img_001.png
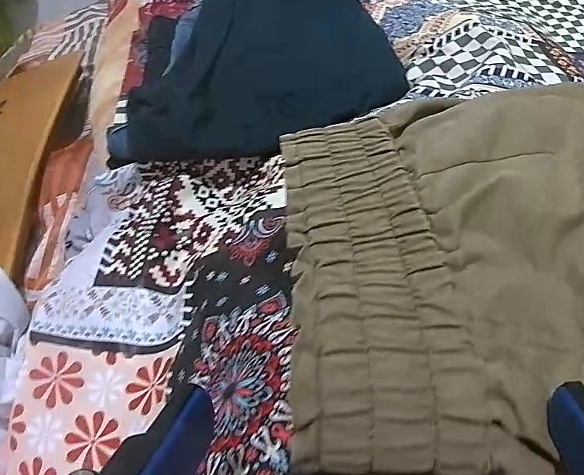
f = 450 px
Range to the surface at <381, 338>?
12.3 centimeters
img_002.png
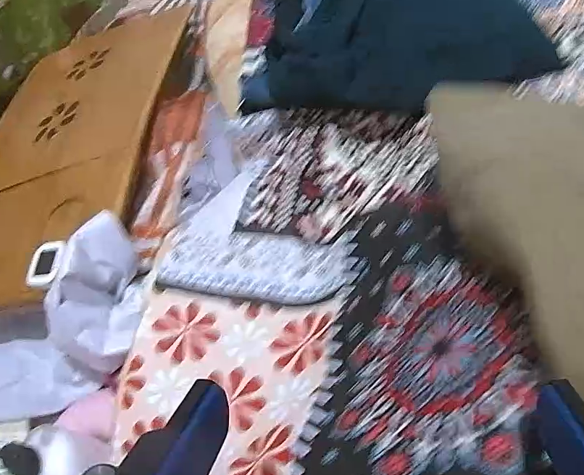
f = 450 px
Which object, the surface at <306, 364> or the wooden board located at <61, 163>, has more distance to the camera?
the wooden board located at <61, 163>
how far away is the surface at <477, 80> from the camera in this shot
32.4 centimeters
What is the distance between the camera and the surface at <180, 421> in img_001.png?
9.5 centimeters
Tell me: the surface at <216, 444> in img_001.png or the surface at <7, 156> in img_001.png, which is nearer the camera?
the surface at <216, 444> in img_001.png
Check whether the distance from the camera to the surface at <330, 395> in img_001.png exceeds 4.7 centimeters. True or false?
true
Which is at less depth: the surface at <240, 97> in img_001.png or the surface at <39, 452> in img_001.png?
the surface at <39, 452> in img_001.png
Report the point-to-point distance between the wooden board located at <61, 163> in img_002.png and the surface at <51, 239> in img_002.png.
11.6 centimeters
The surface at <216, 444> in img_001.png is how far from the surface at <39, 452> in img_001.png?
16.1 centimeters
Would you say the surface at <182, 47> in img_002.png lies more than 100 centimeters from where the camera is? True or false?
false
